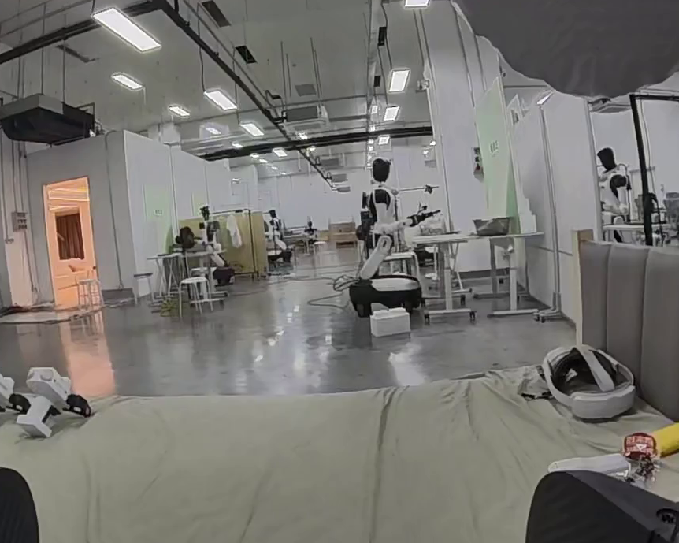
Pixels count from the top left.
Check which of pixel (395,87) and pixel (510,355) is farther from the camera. I think pixel (395,87).
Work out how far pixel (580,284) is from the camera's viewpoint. Roughly 1.18 m from the viewpoint.
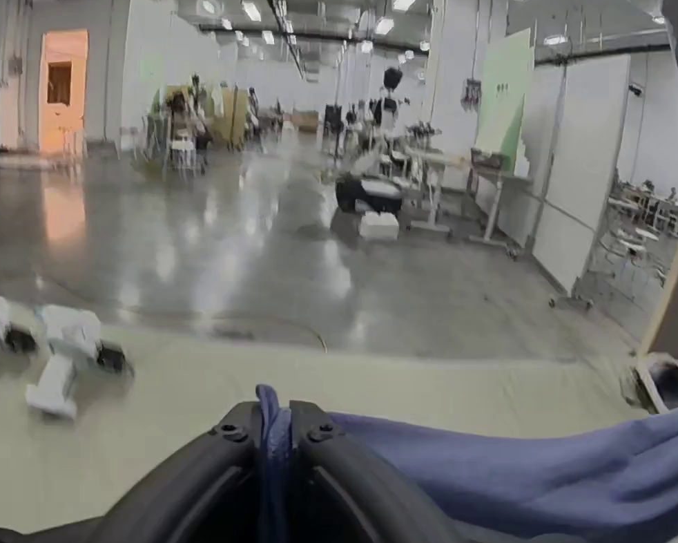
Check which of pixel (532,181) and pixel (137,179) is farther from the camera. I think pixel (137,179).
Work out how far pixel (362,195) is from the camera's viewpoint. Roughly 3.89 m from the viewpoint.
